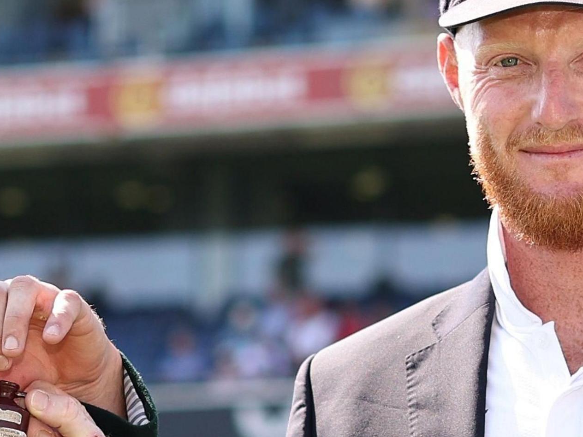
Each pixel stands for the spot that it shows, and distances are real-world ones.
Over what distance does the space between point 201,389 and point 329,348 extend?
17843 millimetres

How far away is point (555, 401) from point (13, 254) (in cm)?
2346

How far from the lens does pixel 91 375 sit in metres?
3.29

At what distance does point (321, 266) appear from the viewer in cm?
2465

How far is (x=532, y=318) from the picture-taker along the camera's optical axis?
10.6 feet

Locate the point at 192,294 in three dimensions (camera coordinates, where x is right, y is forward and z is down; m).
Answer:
(-1.25, 25.29, 0.95)

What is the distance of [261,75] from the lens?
2332 cm

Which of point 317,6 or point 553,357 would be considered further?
point 317,6

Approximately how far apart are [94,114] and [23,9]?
293 centimetres

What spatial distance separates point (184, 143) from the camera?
24.8 metres

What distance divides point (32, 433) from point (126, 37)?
72.2 ft

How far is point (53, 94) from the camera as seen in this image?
2380cm

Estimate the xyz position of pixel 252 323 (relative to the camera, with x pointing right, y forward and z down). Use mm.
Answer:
(-443, 22596, 1184)

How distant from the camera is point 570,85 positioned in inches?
123

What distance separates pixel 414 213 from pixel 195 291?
115 inches

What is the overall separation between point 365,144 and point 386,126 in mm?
1063

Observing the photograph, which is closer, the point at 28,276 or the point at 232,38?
the point at 28,276

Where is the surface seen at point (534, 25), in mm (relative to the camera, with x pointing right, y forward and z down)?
(371, 3141, -296)

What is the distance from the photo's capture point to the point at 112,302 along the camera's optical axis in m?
25.3

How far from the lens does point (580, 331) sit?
127 inches

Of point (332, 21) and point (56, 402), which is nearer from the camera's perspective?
point (56, 402)
